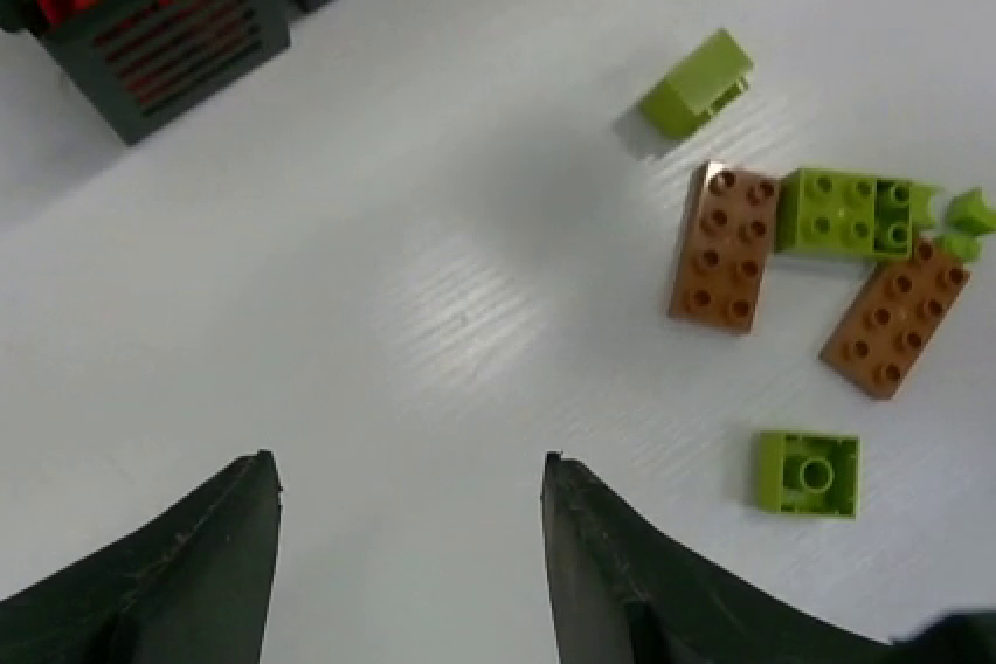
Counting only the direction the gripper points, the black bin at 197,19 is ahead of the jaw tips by 18.7 centimeters.
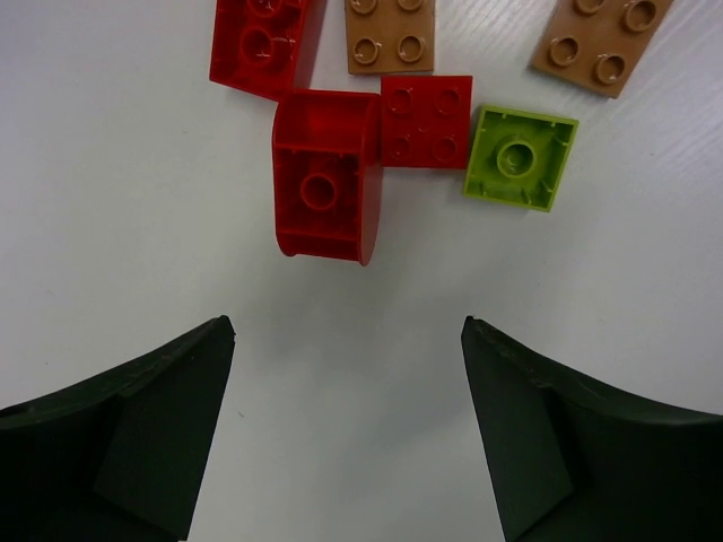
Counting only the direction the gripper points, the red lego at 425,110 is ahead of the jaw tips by 6.1 centimeters.
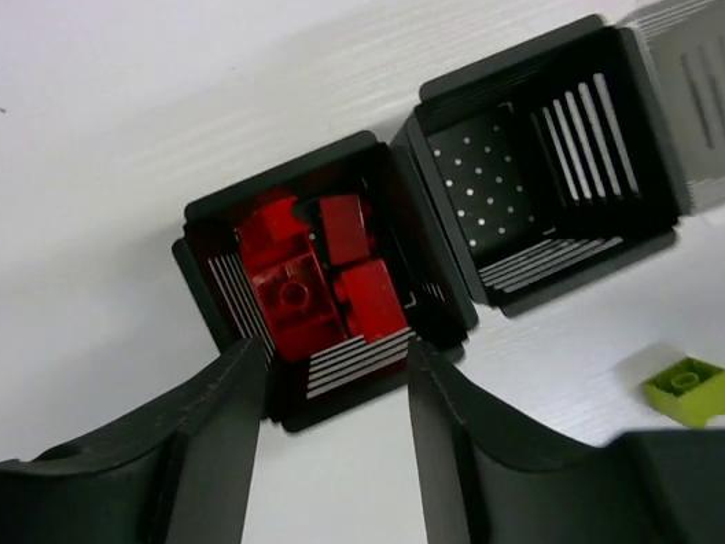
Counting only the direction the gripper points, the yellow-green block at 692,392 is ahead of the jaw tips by 5.1 centimeters.
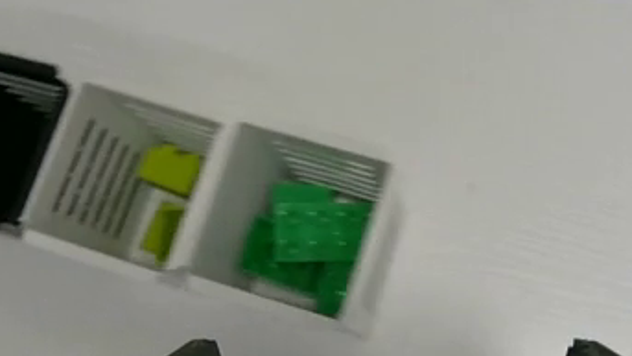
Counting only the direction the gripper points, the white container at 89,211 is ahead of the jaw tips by 18.5 centimeters.
